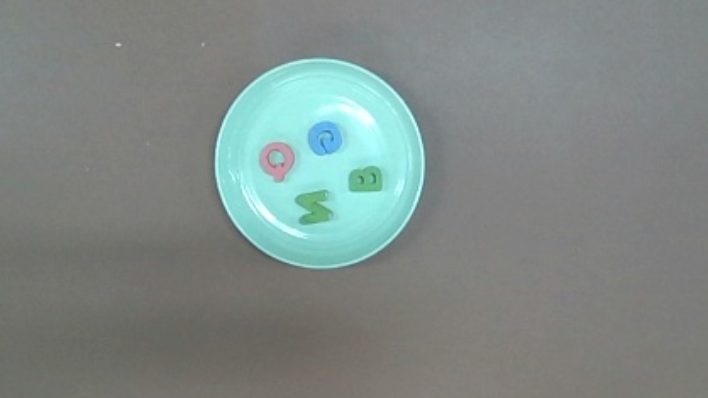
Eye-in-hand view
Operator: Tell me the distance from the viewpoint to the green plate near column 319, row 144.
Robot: Approximately 63.6 cm.
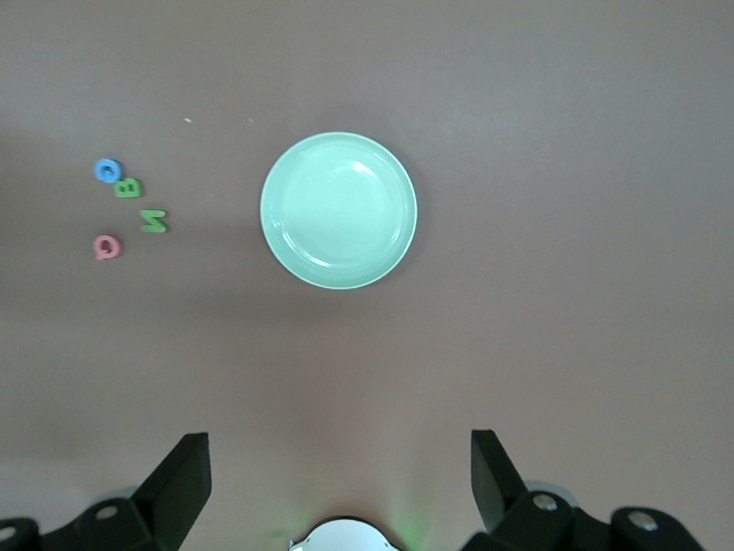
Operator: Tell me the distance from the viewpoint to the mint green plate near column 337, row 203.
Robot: Approximately 57.8 cm.
